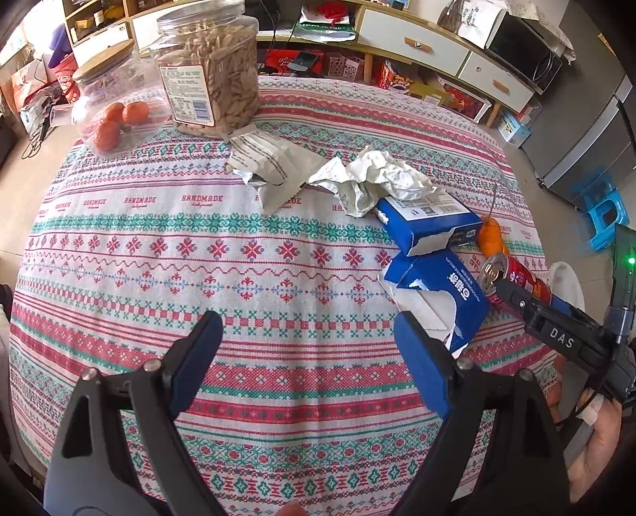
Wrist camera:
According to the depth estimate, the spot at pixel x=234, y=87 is 20.0 cm from the camera.
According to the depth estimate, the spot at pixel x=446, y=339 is 17.8 cm from the camera.
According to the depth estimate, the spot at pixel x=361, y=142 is 26.2 cm from the camera.
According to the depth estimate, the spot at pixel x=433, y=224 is 17.8 cm from the camera.
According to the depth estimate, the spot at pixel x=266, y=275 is 18.4 cm from the camera.
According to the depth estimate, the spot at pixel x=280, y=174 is 20.2 cm from the camera.
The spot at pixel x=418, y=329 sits 9.3 cm from the camera.
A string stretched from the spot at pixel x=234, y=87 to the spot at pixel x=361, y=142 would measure 15.6 cm.
